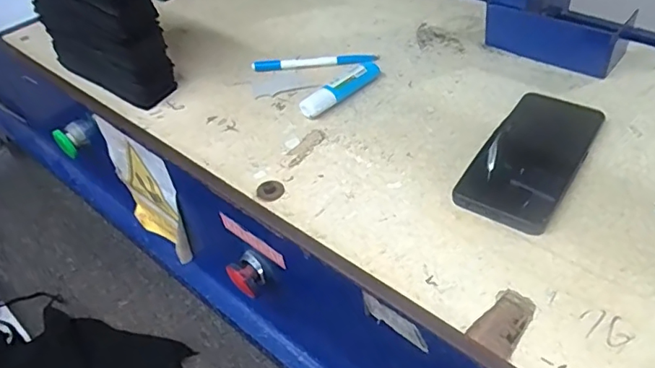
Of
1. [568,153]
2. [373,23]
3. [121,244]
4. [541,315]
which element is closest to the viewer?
[541,315]

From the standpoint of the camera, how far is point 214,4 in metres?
0.75

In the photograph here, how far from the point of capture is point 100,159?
2.159 feet

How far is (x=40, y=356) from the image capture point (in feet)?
2.29

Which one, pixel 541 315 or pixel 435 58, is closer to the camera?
pixel 541 315

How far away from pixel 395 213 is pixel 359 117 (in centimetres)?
13.7

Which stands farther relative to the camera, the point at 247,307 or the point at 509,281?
the point at 247,307

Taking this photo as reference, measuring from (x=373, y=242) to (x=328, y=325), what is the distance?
0.524ft

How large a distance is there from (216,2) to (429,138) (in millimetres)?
418

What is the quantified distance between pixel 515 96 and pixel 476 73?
0.06 meters

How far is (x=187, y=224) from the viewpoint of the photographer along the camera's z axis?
0.58m

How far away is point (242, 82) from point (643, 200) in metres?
0.40

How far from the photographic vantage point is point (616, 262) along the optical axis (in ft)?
1.24

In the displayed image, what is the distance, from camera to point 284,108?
55.0 cm

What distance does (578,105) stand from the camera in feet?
1.62

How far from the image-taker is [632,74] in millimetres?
538

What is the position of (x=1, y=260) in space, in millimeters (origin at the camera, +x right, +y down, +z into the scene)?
(-485, 115, 813)

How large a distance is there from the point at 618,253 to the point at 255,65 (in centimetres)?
40.7

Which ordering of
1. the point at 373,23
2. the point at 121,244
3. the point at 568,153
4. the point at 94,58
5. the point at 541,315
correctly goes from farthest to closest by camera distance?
1. the point at 121,244
2. the point at 373,23
3. the point at 94,58
4. the point at 568,153
5. the point at 541,315

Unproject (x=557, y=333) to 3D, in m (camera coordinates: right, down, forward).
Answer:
(0.149, 0.096, 0.342)

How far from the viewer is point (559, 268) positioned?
1.237 feet

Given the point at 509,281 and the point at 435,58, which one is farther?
the point at 435,58

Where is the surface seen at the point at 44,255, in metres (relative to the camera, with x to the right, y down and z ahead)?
(-0.426, 0.108, 0.819)
